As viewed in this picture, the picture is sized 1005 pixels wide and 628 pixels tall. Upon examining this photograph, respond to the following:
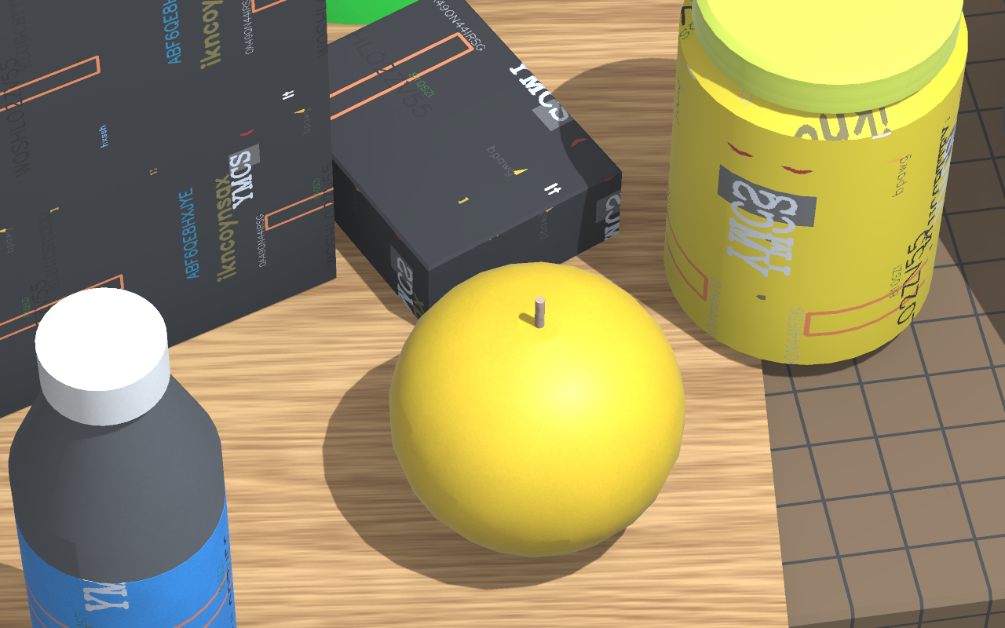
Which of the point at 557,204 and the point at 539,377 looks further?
the point at 557,204

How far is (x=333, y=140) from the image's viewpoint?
3.475ft

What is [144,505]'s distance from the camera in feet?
2.868

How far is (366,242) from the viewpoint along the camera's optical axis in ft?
3.485

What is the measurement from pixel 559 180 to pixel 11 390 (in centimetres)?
16.2

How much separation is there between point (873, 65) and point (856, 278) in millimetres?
78

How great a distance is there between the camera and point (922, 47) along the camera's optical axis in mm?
960

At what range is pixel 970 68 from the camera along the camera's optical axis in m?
1.121

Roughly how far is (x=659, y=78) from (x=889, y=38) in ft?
0.528

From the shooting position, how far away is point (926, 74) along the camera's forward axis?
3.168 ft

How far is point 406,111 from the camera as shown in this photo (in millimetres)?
1066

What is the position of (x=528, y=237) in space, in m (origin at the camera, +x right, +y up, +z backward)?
(0.007, 0.021, -1.049)

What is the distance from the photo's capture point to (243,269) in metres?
1.039

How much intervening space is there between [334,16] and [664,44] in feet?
0.324

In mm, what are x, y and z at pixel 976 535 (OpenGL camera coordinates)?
(128, -60, -1015)

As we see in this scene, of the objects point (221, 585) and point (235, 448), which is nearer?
point (221, 585)

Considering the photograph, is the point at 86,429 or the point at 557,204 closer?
the point at 86,429

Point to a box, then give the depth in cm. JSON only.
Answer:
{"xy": [457, 155], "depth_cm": 105.6}
